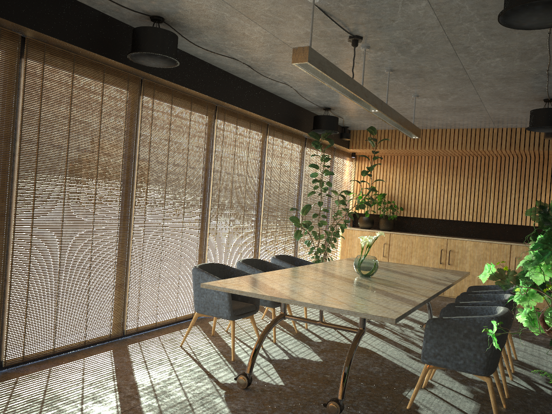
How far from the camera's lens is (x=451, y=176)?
35.3 ft

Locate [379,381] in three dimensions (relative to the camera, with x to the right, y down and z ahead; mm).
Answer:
(1043, 1759, 4806)

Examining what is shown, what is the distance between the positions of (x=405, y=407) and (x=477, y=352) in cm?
82

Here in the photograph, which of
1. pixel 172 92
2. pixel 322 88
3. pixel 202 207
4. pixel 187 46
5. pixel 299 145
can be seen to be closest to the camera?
pixel 187 46

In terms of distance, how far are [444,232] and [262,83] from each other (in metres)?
6.09

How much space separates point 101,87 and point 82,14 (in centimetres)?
78

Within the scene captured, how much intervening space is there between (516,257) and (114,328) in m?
7.79

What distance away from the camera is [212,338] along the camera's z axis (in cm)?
588

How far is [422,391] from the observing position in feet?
15.2

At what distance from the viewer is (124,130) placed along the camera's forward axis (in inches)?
214

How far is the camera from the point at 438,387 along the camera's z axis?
15.7 feet

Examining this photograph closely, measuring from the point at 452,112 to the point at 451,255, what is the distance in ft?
11.0

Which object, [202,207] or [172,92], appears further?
[202,207]

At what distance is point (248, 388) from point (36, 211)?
2607 millimetres

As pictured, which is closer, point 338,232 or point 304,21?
point 304,21

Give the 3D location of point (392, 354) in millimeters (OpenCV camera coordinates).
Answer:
(1404, 1780, 5749)

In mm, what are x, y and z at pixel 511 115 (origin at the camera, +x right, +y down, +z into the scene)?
(3992, -1550, 8111)

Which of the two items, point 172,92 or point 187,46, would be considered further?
point 172,92

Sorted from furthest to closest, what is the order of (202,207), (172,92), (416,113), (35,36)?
(416,113) → (202,207) → (172,92) → (35,36)

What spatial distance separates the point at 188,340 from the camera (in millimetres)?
5741

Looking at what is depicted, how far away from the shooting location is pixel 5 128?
426 centimetres

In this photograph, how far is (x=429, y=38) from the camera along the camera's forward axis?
15.8ft

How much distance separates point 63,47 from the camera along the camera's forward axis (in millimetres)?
4601
